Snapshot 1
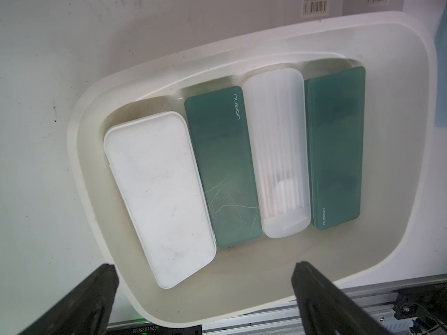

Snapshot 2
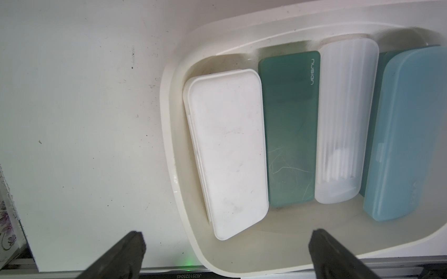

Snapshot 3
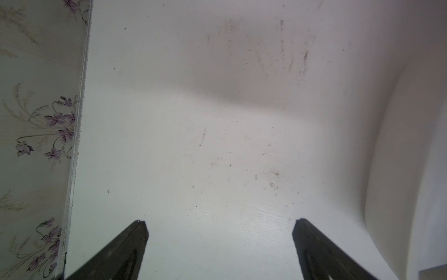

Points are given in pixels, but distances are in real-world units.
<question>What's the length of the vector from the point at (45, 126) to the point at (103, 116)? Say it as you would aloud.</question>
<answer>Four inches</answer>
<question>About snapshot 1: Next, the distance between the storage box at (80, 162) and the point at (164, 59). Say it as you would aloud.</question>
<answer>Four inches</answer>
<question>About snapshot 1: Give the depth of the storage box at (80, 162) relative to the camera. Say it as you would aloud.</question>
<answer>Six inches</answer>
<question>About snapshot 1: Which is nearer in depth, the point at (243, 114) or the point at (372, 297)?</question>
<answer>The point at (243, 114)</answer>
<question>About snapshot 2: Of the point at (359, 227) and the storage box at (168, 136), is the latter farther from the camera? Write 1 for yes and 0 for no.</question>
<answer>0</answer>
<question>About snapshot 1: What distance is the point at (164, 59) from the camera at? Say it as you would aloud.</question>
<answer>Six inches</answer>
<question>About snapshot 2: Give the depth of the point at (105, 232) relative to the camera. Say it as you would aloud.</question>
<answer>Twelve inches</answer>
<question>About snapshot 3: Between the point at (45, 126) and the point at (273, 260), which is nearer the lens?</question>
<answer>The point at (273, 260)</answer>
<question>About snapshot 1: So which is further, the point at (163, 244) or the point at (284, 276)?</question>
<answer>The point at (284, 276)</answer>
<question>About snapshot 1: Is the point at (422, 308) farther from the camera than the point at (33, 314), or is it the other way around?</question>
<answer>The point at (422, 308)</answer>
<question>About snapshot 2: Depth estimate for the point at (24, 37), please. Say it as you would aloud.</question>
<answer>Eight inches</answer>
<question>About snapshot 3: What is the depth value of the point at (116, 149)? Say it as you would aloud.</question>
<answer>Nine inches</answer>
